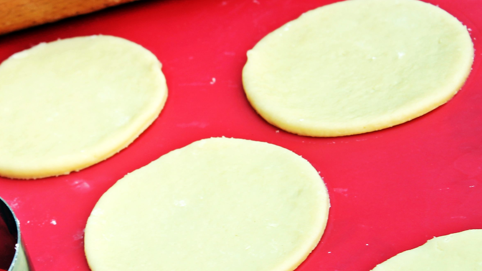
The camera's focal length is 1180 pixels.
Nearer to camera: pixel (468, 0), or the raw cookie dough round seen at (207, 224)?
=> The raw cookie dough round seen at (207, 224)
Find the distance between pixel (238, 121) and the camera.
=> 47.9 cm
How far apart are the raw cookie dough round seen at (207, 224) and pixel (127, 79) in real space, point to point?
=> 9.1 cm
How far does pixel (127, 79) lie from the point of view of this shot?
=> 50.2 cm
